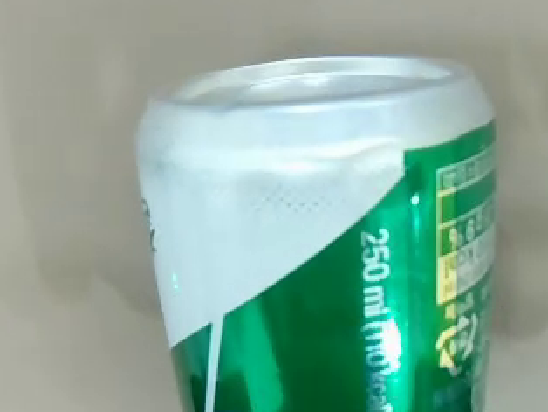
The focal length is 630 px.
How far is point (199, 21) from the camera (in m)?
0.131
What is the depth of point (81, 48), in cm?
13.9
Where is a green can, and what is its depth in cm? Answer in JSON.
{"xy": [318, 191], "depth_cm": 6.9}
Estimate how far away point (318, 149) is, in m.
0.069
